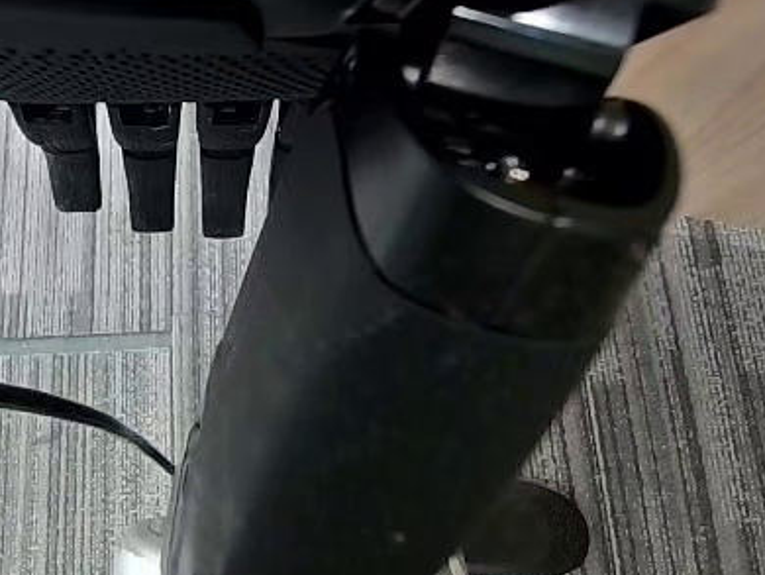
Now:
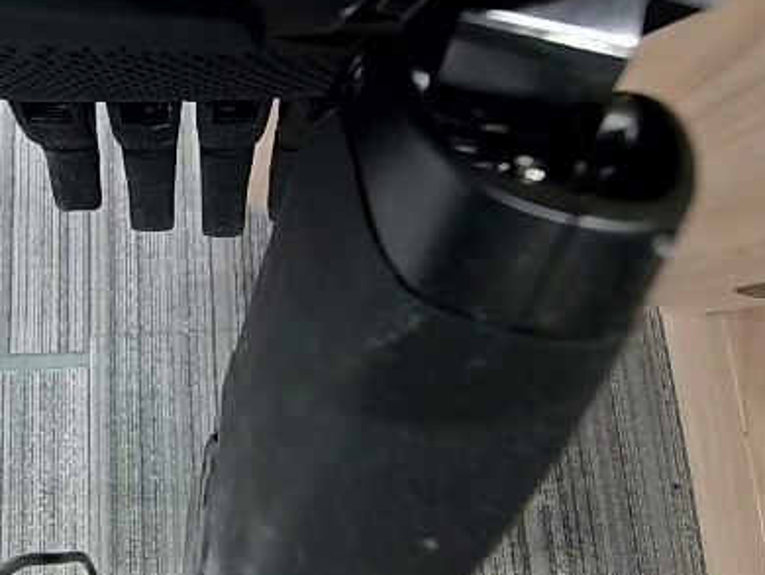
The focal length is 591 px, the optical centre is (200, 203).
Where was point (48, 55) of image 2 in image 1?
on the gripper
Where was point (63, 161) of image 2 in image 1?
on the gripper
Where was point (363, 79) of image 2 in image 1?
on the gripper
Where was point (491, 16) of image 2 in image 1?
moved
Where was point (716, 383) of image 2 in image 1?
out of view
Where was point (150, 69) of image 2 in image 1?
on the gripper
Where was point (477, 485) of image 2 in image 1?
on the gripper
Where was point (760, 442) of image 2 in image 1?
out of view
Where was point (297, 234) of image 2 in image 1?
on the gripper
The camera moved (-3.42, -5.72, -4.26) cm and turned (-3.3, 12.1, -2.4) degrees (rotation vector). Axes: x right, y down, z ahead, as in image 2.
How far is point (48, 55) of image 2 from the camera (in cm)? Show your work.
In image 1: it moves with the camera, so can't triangulate
Depth ≈ 7.4 cm
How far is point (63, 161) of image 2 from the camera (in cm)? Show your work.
In image 1: it moves with the camera, so can't triangulate
Depth ≈ 14.3 cm
